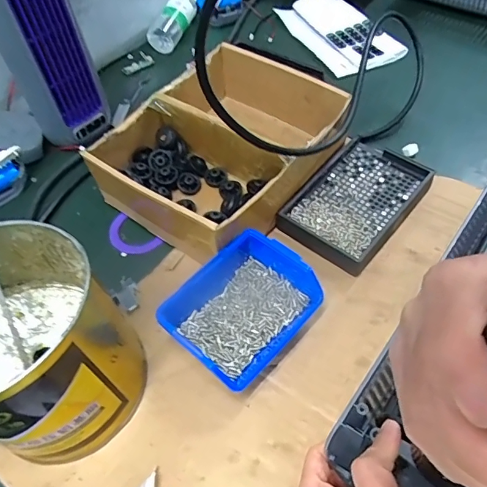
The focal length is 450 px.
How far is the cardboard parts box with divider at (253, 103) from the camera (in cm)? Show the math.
Edges: (135, 222), (313, 77)
Actual size ≈ 22.8 cm
Apparent size = √((313 − 135)² + (222 − 77)²) = 230 px
Depth = focal length × actual size ÷ apparent size = 450 × 22.8 ÷ 230 = 44.6 cm
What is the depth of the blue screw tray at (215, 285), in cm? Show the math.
Edges: (193, 355), (296, 253)
Actual size ≈ 11.5 cm
Apparent size = √((296 − 193)² + (355 − 253)²) = 145 px
Depth = focal length × actual size ÷ apparent size = 450 × 11.5 ÷ 145 = 35.7 cm
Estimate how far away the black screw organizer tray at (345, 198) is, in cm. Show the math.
Edges: (396, 153), (315, 252)
Actual size ≈ 12.5 cm
Apparent size = √((396 − 315)² + (252 − 153)²) = 128 px
Depth = focal length × actual size ÷ apparent size = 450 × 12.5 ÷ 128 = 43.9 cm
